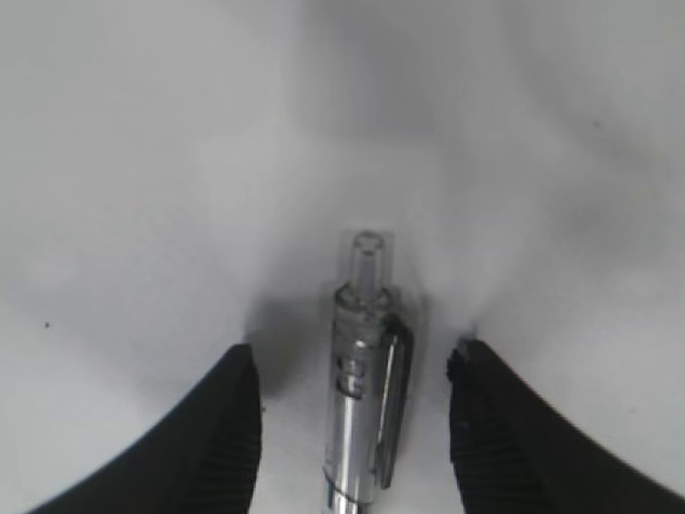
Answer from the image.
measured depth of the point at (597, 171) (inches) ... 4.0
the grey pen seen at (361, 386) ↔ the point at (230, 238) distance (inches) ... 1.5
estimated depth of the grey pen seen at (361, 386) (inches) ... 4.5
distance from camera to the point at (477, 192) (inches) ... 4.1
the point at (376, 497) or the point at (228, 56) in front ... point at (228, 56)
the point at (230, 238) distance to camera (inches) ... 4.4
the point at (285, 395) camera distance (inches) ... 5.0
